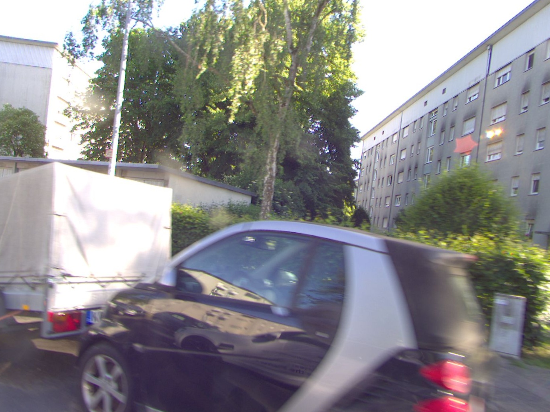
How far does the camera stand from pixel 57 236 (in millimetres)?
2953

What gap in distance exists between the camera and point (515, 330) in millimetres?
5087

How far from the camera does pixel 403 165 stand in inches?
1847

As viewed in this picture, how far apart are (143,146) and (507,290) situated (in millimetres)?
31646

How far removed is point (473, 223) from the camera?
645 cm

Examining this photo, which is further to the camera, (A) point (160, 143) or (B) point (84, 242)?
(A) point (160, 143)

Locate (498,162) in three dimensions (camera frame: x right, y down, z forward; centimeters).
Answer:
(1565, -292, 2819)

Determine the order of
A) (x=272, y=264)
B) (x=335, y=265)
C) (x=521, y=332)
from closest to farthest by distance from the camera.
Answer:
(x=335, y=265) < (x=272, y=264) < (x=521, y=332)

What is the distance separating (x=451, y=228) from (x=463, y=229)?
18 centimetres

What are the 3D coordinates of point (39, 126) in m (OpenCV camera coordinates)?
(-20.98, -6.79, 34.74)

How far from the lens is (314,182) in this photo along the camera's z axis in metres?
27.3

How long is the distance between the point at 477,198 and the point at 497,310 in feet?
6.64

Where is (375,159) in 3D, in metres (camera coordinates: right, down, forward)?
(15.17, -6.72, 60.14)

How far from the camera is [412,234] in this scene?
6238mm

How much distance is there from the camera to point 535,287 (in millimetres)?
5217

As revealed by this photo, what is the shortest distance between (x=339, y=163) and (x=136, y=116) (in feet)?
50.8

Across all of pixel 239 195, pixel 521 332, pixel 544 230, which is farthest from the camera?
pixel 544 230

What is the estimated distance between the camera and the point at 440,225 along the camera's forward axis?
6696 mm

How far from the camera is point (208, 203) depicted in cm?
1735

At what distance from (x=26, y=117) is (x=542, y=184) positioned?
38536 mm

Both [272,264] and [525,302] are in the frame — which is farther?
[525,302]

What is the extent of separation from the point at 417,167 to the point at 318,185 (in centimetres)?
1920

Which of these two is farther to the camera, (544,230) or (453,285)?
(544,230)
